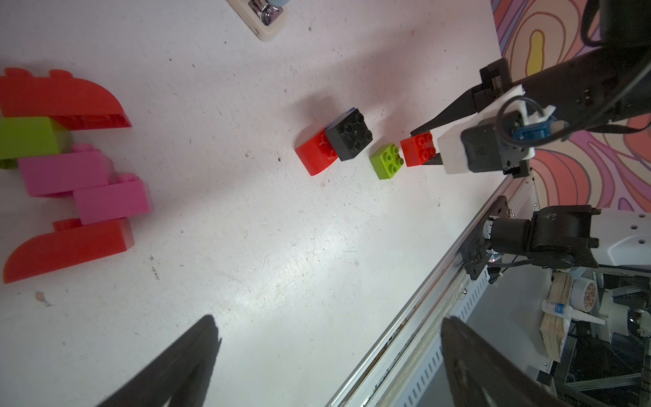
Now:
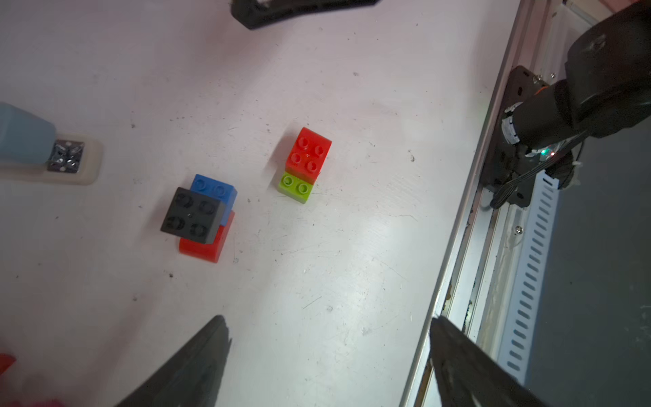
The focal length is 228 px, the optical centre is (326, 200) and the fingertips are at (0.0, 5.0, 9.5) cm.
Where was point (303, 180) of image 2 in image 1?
[396, 164]
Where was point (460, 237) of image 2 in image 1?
[436, 275]
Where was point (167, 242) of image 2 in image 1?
[289, 132]
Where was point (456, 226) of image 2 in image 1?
[437, 266]
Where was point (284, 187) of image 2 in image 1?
[383, 160]
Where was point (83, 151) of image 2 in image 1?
[279, 16]
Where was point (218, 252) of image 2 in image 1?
[319, 170]
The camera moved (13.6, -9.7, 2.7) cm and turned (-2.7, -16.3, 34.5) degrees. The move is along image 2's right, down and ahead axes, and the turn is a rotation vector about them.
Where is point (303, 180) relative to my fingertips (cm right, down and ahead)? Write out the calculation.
In image 1: (396, 164)
Lens distortion: small
With the camera's turn undone = (396, 164) rotated by (2.7, 16.3, -34.5) degrees = (430, 90)
Parallax in x = 430 - 303 = 127 px
Pixels from centre = 430 - 326 = 104 px
Depth = (focal length * move right - pixels from centre * move ahead) / parallax = (228 * 13.6 - 104 * 2.7) / 127 = (3100.8 - 280.8) / 127 = 2820 / 127 = 22.2 cm
Right of the camera: about -2.2 cm
Down from the camera: about -1.8 cm
Offset = (right, down, depth) - fingertips = (-2.2, -1.8, 22.2) - (0.0, 5.0, 9.5) = (-2.2, -6.8, 12.7) cm
Would closing now pinch that exact spot? no
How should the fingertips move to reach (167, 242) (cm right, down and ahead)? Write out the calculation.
In image 1: (289, 132)
Lens distortion: small
With the camera's turn undone = (289, 132) rotated by (2.7, 16.3, -34.5) degrees = (316, 137)
Parallax in x = 316 - 167 = 149 px
Pixels from centre = 316 - 326 = -10 px
Depth = (focal length * move right - pixels from centre * move ahead) / parallax = (228 * 13.6 - (-10) * 2.7) / 149 = (3100.8 - (-27)) / 149 = 3127.8 / 149 = 21.0 cm
Right of the camera: about -14.7 cm
Down from the camera: about 3.6 cm
Offset = (right, down, depth) - fingertips = (-14.7, 3.6, 21.0) - (0.0, 5.0, 9.5) = (-14.7, -1.4, 11.5) cm
Would closing now pinch that exact spot? no
